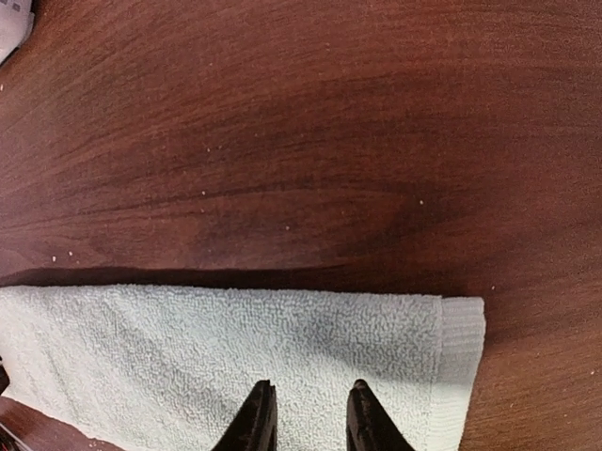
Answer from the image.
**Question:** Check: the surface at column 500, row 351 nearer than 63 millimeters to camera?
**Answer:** No

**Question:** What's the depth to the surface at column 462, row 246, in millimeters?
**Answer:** Roughly 100 millimeters

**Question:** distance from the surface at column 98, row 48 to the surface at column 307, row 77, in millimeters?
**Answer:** Roughly 117 millimeters

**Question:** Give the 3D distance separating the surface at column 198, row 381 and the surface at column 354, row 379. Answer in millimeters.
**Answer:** Roughly 69 millimeters

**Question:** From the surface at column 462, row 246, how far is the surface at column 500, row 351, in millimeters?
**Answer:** Roughly 47 millimeters

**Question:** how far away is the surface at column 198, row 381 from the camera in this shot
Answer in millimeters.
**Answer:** Roughly 125 millimeters

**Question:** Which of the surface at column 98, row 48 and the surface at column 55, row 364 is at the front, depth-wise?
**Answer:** The surface at column 98, row 48

